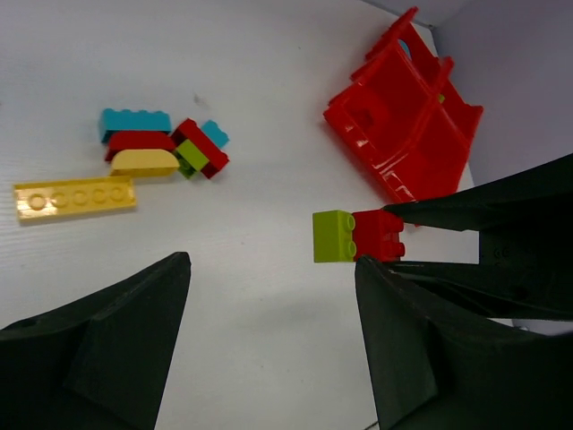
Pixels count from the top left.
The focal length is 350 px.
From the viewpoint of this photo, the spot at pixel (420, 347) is 7.8 centimetres away.
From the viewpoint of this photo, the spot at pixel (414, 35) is 67.2 centimetres away.
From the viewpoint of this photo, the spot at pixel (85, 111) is 34.0 centimetres away.
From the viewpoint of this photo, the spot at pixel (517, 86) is 72.0 centimetres away.
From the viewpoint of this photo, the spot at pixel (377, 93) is 61.6 centimetres away.
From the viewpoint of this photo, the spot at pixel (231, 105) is 44.3 centimetres away.
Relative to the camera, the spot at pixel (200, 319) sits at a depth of 35.9 centimetres.
